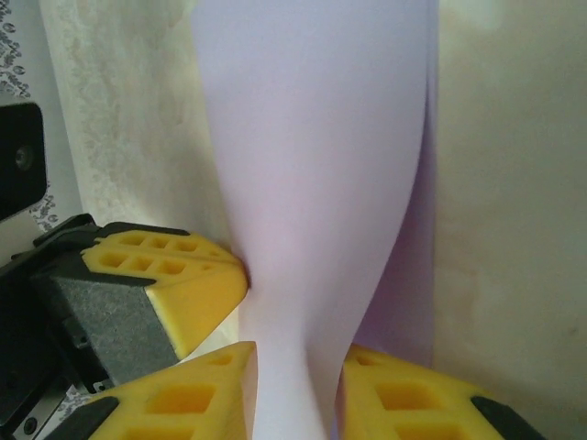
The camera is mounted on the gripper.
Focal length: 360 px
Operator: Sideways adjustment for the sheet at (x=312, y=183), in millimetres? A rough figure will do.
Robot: Right by 5 mm
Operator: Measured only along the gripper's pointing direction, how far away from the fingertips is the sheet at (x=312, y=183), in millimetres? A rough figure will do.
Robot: 37 mm
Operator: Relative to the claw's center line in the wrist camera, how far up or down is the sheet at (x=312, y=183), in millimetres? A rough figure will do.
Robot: Up by 35 mm
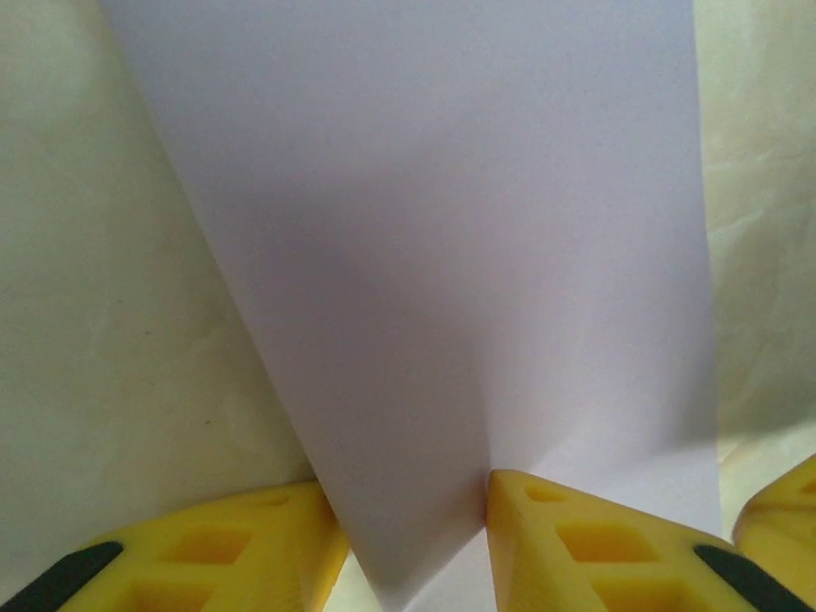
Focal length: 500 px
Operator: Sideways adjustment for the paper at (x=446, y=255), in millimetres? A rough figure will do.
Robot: Right by 6 mm
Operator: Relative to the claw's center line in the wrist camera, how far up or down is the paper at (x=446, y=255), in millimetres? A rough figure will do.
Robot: Up by 47 mm
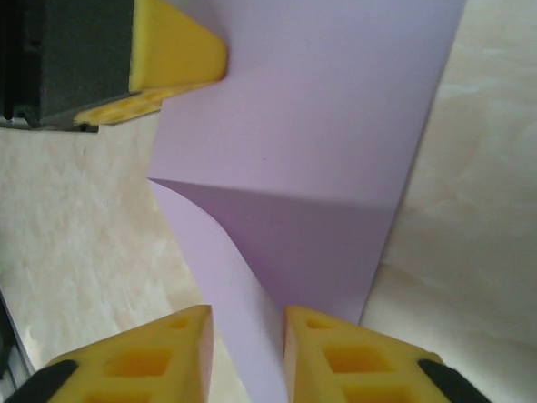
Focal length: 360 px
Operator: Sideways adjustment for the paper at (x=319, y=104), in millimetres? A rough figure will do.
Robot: Right by 29 mm
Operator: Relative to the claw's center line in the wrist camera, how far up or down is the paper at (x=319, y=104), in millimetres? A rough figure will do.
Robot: Up by 41 mm
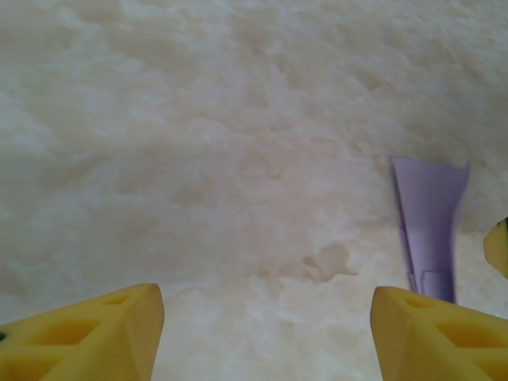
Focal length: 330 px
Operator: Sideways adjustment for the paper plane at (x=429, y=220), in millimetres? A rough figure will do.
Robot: Right by 144 mm
